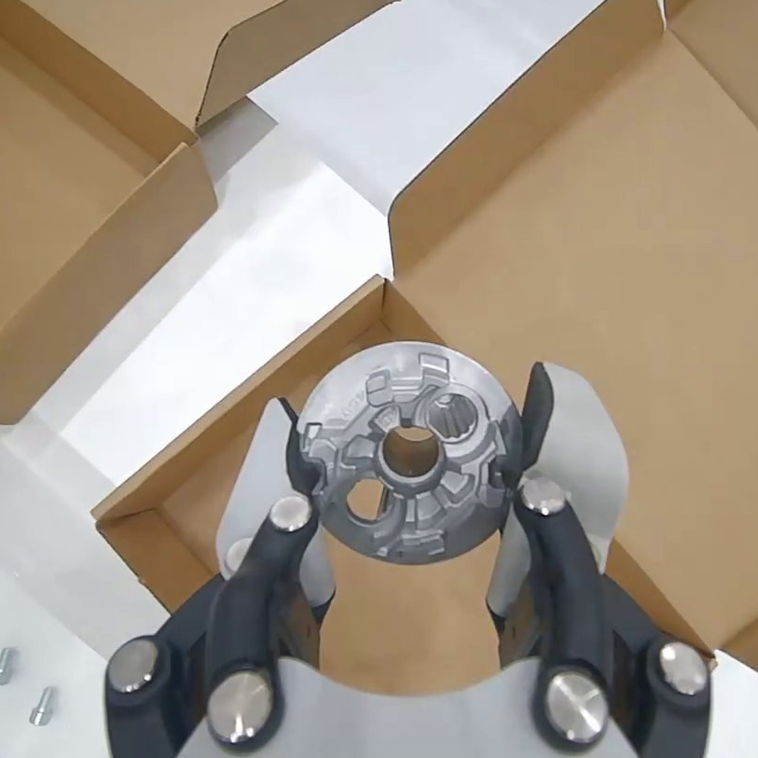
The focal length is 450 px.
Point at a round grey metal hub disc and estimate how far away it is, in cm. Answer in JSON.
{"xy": [411, 464], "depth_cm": 11.4}
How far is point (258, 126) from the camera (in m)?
0.335
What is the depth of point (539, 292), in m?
0.249
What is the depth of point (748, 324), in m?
0.235
